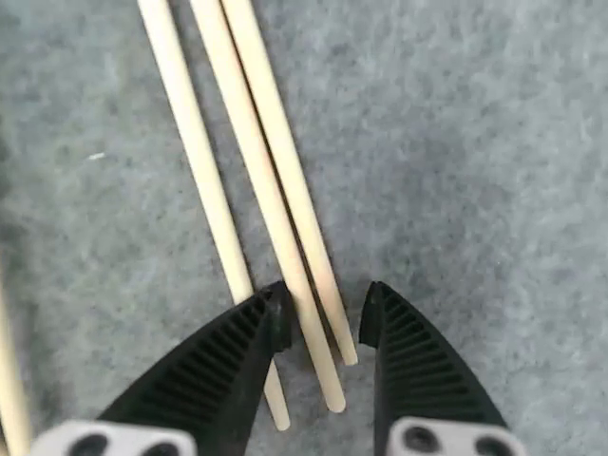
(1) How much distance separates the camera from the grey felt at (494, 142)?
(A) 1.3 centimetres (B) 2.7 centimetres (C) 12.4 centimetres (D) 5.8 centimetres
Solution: C
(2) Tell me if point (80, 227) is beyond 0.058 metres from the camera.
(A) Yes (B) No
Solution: A
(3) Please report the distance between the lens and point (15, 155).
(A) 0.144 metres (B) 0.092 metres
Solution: B
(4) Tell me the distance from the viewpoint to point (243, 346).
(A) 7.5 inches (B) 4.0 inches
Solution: B
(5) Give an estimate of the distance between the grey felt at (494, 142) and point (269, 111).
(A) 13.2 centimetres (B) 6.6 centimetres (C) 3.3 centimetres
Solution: B
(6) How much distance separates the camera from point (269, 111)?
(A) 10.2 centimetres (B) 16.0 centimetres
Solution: A
